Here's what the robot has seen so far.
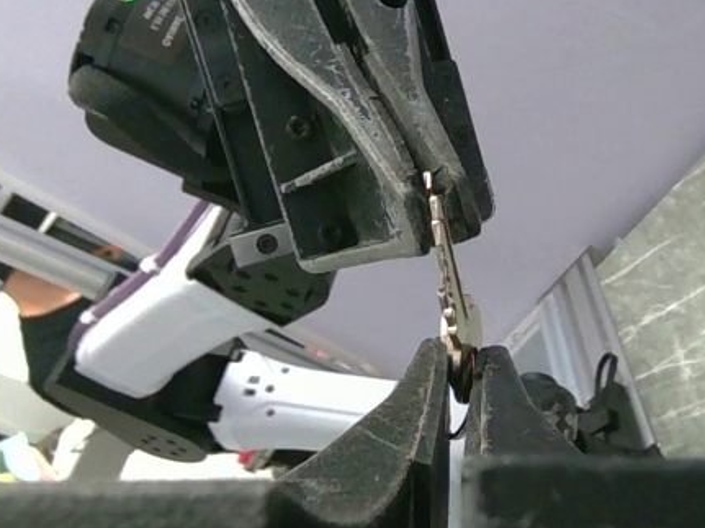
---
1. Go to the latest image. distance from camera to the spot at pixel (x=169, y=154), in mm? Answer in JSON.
{"answer_mm": 312}
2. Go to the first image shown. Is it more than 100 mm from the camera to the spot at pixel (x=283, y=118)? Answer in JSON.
{"answer": true}
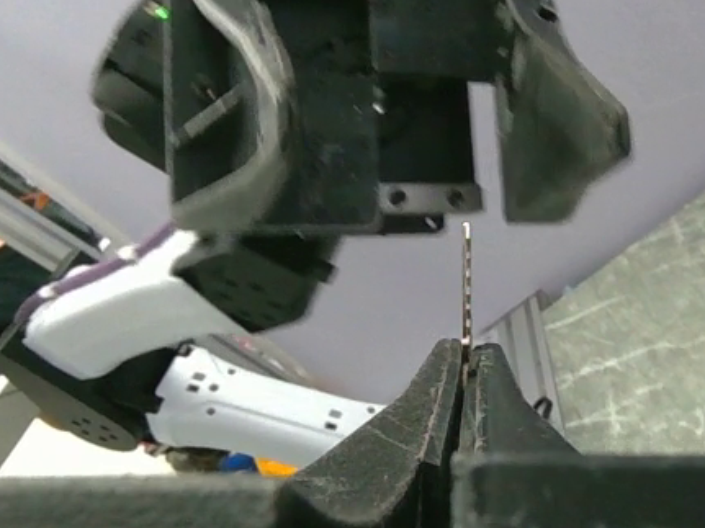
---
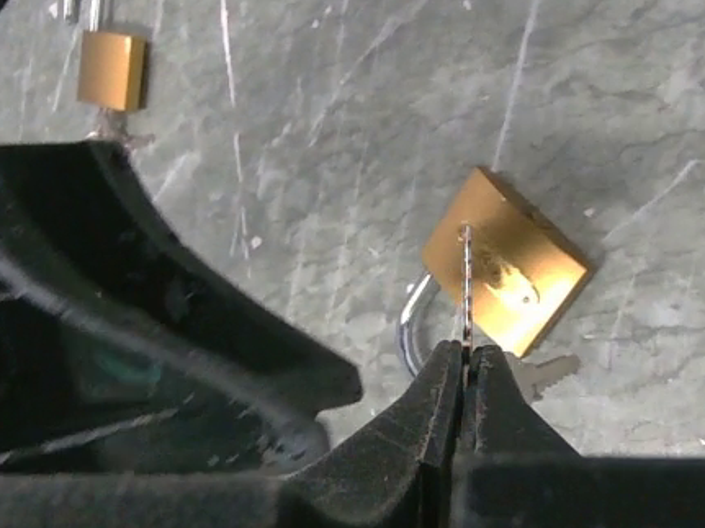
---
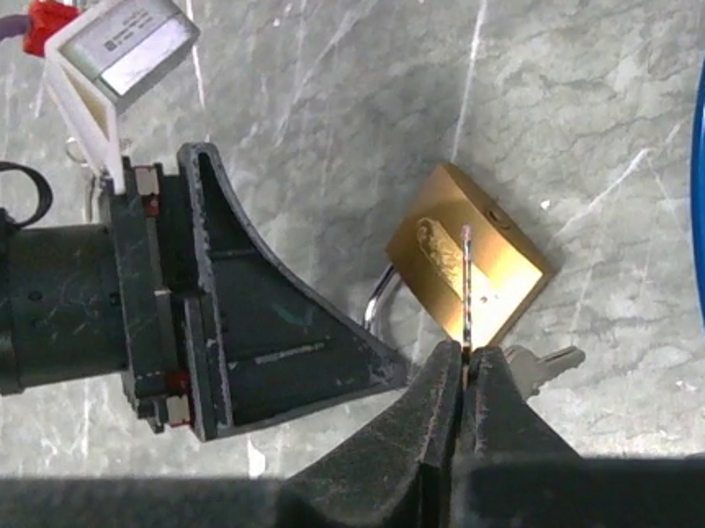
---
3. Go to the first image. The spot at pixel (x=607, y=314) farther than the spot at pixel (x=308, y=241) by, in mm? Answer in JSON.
{"answer_mm": 477}
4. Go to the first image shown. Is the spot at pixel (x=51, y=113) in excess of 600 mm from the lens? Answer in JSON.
{"answer": true}
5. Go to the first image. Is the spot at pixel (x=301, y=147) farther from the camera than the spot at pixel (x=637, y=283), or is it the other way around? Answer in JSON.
{"answer": "spot at pixel (x=637, y=283)"}
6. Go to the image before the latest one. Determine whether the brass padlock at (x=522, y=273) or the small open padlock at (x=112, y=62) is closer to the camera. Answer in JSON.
{"answer": "brass padlock"}
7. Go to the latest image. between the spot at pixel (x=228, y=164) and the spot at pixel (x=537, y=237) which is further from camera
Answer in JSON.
{"answer": "spot at pixel (x=228, y=164)"}
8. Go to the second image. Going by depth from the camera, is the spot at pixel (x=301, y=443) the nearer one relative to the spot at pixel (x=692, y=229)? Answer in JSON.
{"answer": true}
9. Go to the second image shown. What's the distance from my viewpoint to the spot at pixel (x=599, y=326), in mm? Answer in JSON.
{"answer_mm": 686}
